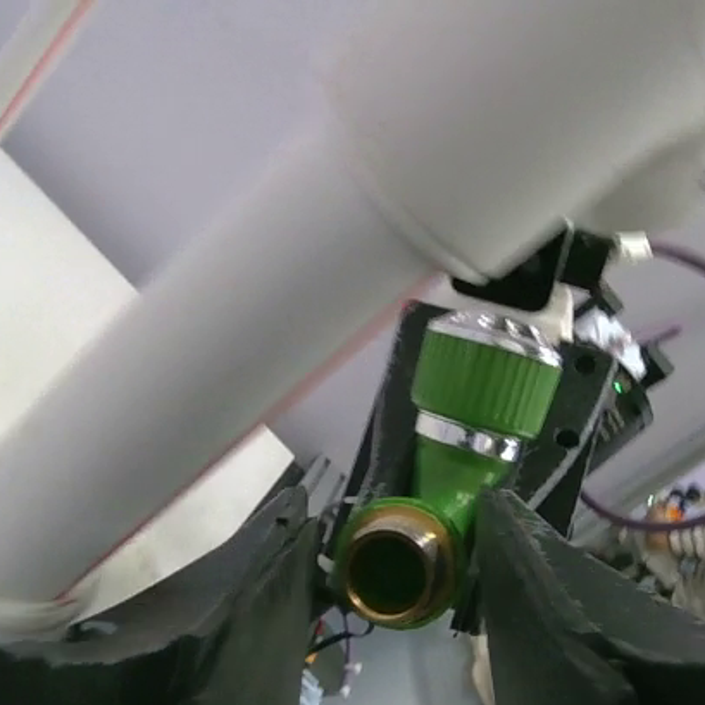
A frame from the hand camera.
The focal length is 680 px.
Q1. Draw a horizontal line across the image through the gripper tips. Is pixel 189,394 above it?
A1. Yes.

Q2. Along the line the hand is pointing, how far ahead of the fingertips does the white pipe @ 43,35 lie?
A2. 36.2 cm.

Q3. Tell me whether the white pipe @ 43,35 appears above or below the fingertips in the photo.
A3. Above.

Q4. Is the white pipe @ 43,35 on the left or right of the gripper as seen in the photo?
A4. Left.

